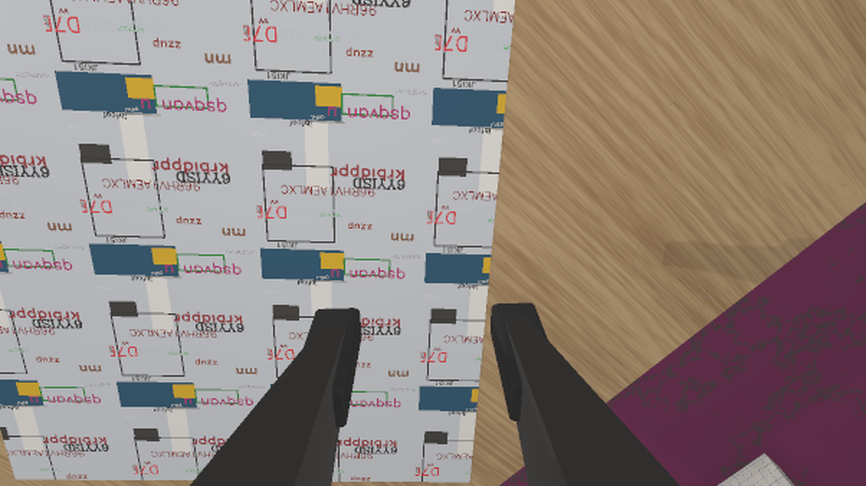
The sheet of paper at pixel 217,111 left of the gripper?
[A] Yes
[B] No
A
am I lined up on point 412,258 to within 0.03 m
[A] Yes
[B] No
A
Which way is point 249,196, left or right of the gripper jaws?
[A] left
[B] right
A
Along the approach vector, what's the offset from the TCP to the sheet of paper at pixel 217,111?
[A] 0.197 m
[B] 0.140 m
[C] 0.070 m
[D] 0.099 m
C
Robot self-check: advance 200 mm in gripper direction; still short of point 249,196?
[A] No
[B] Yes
A
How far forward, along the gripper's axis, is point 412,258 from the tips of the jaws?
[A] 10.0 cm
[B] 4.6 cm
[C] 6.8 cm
C
